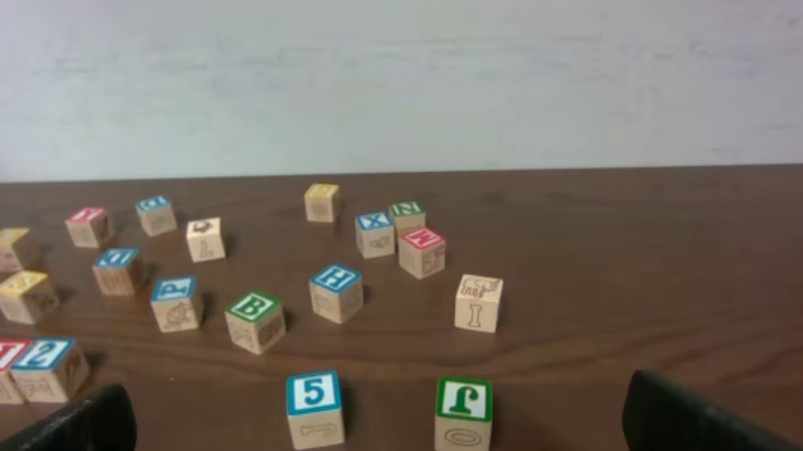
Horizontally, the cube seen at (255, 314) is offset from the gripper to the left.
The gap between the jaw tips and the cream fish block seen at (26, 296) is about 39.3 centimeters.
